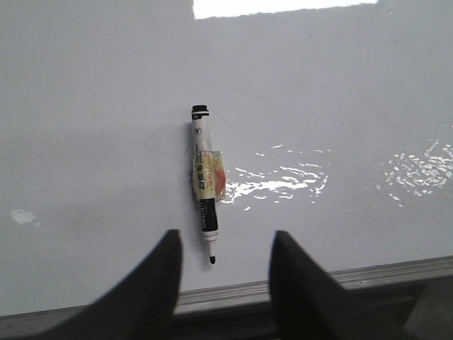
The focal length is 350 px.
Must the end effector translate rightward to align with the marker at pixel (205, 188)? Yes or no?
no
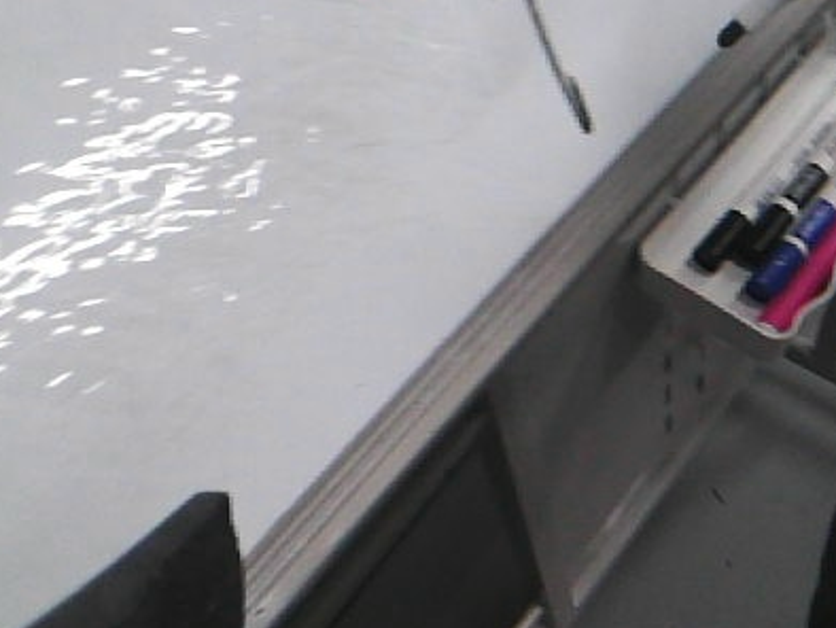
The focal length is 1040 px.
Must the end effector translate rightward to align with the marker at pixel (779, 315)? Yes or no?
yes
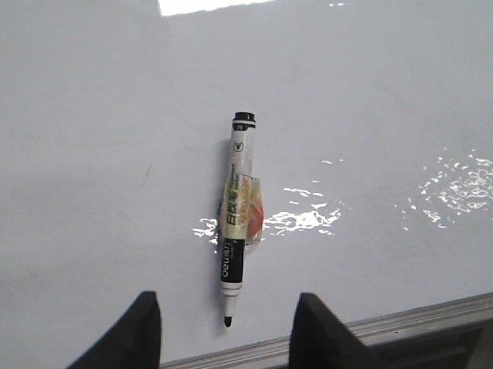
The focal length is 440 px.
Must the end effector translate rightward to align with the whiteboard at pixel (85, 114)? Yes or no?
no
